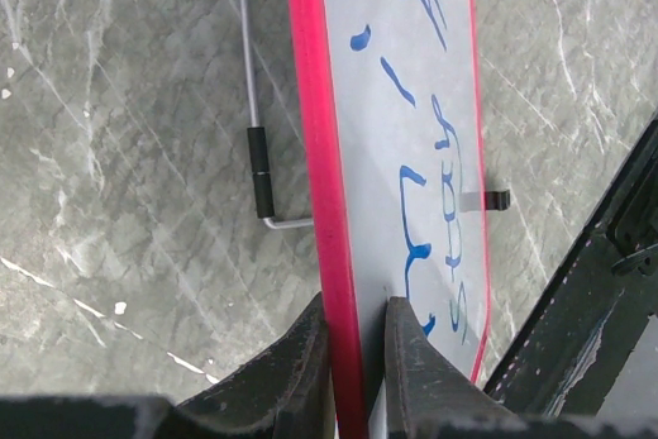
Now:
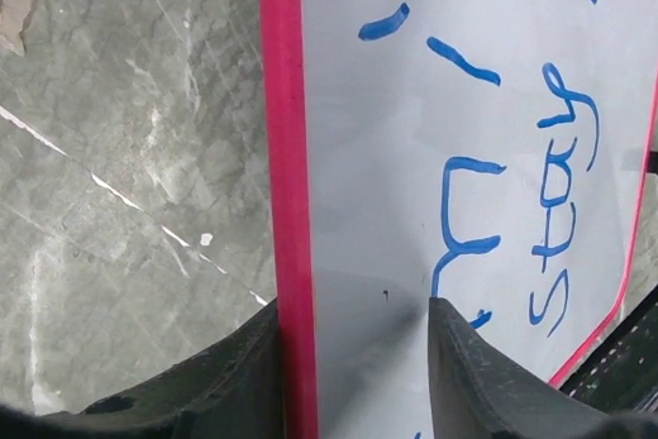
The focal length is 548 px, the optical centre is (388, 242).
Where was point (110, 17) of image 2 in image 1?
[13, 112]
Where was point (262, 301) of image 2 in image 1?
[180, 361]
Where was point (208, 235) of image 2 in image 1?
[121, 304]
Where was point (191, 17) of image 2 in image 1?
[90, 107]
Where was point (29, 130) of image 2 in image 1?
out of view
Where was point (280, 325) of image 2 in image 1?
on the gripper
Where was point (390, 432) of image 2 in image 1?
hidden
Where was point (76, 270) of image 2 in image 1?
out of view
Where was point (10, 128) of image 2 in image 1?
out of view
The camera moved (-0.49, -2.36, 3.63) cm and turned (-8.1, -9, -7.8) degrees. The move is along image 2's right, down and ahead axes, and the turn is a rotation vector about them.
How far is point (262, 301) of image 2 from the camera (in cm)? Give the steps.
Match in image 1: (180, 361)
Lens distortion: small
Without the rotation = (180, 361) rotated by (8.1, 9, 7.8) degrees = (268, 257)
Shift in y = 257 - 301 = -44 px
Pixels from centre = 257 - 242 = 15 px
Depth = (focal length · move down - pixels from centre · move ahead) / shift = (548 · (-2.36) - 15 · 3.63) / (-44) = (-1293.28 - 54.45) / (-44) = -1347.73 / (-44) = 30.6 cm
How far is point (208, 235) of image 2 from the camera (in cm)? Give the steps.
Match in image 1: (121, 304)
Lens distortion: small
Without the rotation = (121, 304) rotated by (8.1, 9, 7.8) degrees = (221, 196)
Shift in y = 196 - 235 = -39 px
Pixels from centre = 196 - 242 = -46 px
Depth = (focal length · move down - pixels from centre · move ahead) / shift = (548 · (-2.36) - (-46) · 3.63) / (-39) = (-1293.28 - (-166.98)) / (-39) = -1126.3 / (-39) = 28.9 cm
